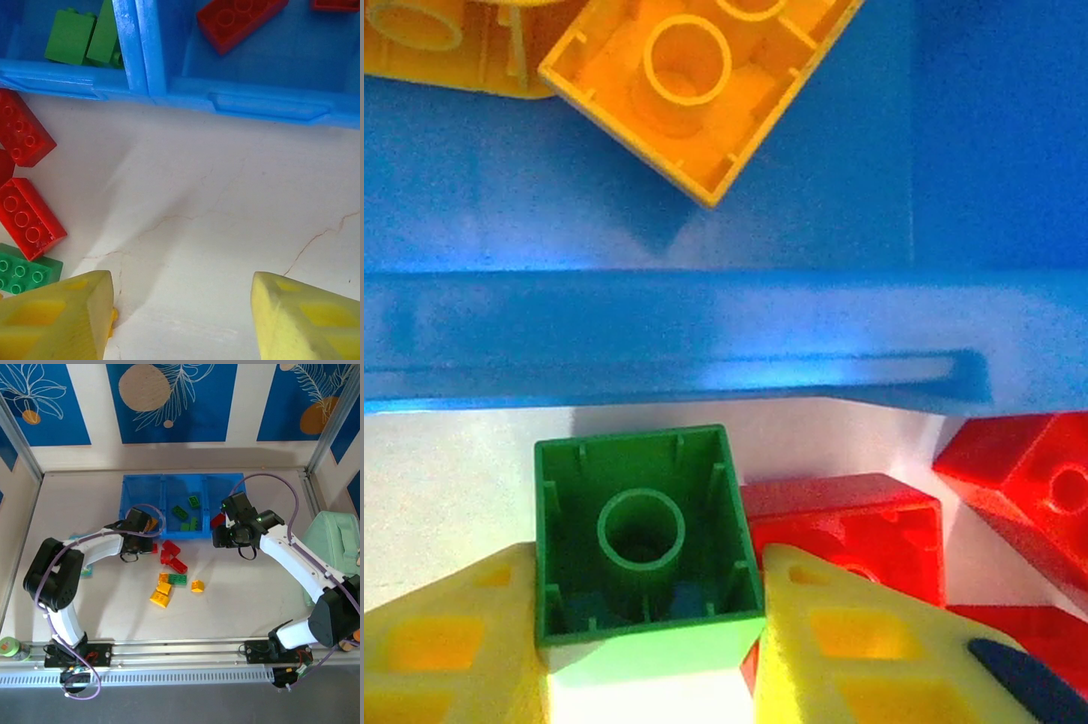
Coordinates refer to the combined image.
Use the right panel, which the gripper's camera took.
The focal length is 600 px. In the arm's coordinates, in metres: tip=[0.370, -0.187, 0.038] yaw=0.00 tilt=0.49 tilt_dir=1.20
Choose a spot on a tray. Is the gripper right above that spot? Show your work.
Tray: at (612, 332)
Spot straight below the gripper: (652, 582)
Offset right in the picture ≈ -0.011 m
Offset up in the picture ≈ 0.037 m
Picture right, in the arm's axes = (cos(yaw), sin(yaw)) = (cos(0.00), sin(0.00)) = (1.000, 0.000)
Picture up, in the arm's axes = (-sin(yaw), cos(yaw)) = (0.000, 1.000)
Move = offset right · picture right + offset up · picture up = -0.011 · (1.000, 0.000) + 0.037 · (0.000, 1.000) = (-0.011, 0.037) m
New position = tip + move = (0.370, -0.187) + (-0.011, 0.037) = (0.359, -0.150) m
Length of the move = √((-0.011)² + 0.037²) = 0.039 m
Lined up (within 0.02 m)? 0.039 ≥ 0.02, so no
